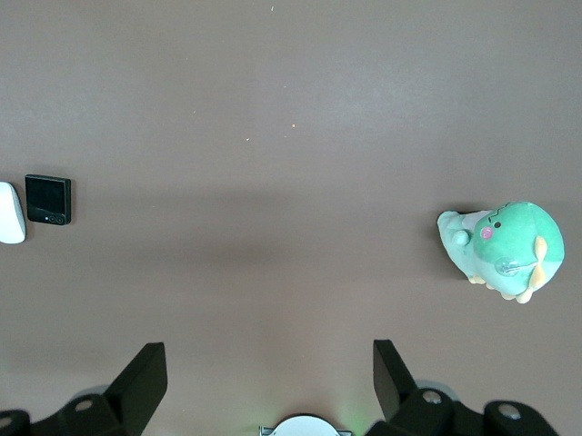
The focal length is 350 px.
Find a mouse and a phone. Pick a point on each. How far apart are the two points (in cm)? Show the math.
Mouse: at (9, 213), depth ≈ 61.5 cm
Phone: at (47, 200), depth ≈ 61.3 cm
Gap across the image ≈ 7.3 cm
Depth gap = 61.5 - 61.3 = 0.2 cm
Distance = √(gap across the image² + depth gap²) = √(7.3² + 0.2²) = 7.3 cm
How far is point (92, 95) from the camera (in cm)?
58.9
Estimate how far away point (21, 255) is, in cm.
66.3
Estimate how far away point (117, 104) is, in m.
0.589
